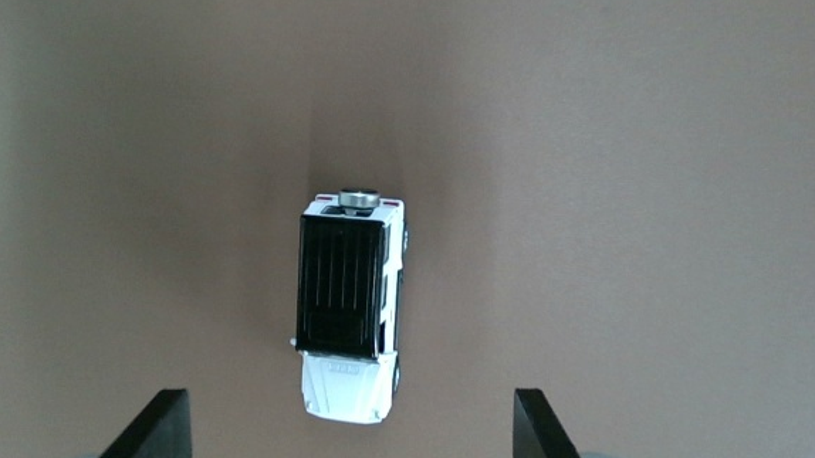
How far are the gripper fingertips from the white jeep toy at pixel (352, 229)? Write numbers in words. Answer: Eleven centimetres.
